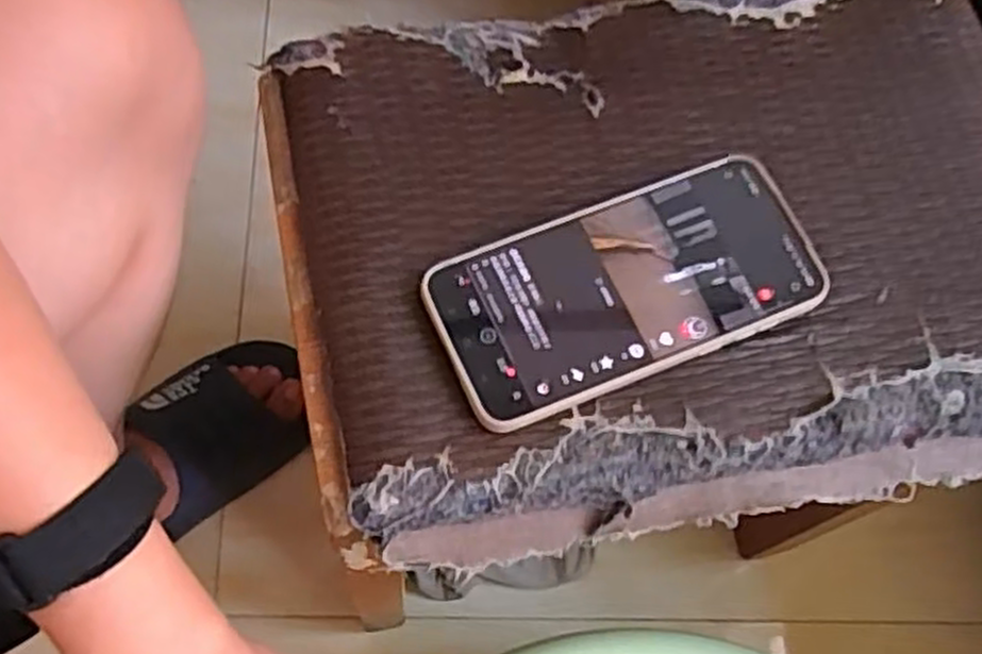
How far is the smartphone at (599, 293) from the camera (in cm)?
36.8
